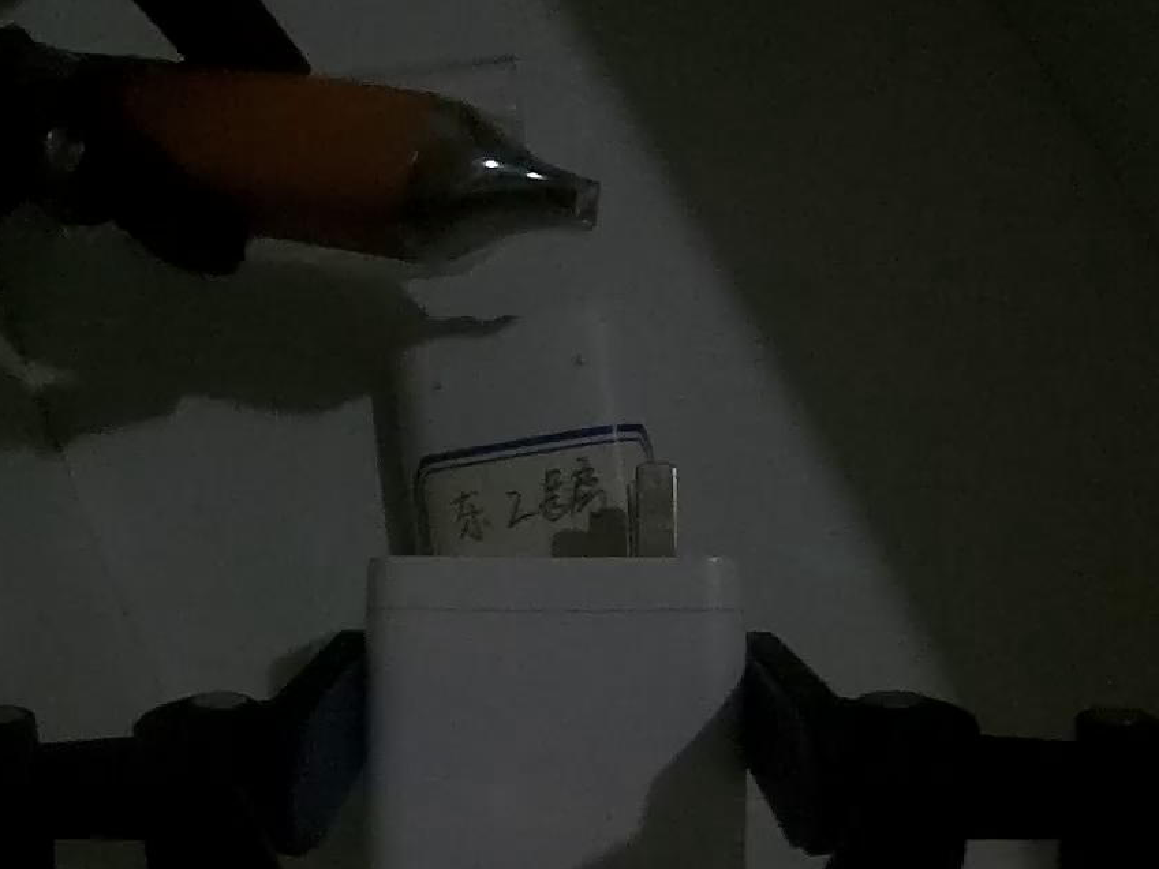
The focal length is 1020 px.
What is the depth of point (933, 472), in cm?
18.3
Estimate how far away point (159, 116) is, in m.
0.142
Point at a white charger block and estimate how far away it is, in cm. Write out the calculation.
Pixel: (556, 744)
Edge pixels: (369, 744), (739, 744)
Apparent size = 739 − 369 = 370 px
True size ≈ 4.3 cm
Distance from the camera = focal length × true size ÷ apparent size = 1020 × 4.3 ÷ 370 = 11.9 cm
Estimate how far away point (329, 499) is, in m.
0.195
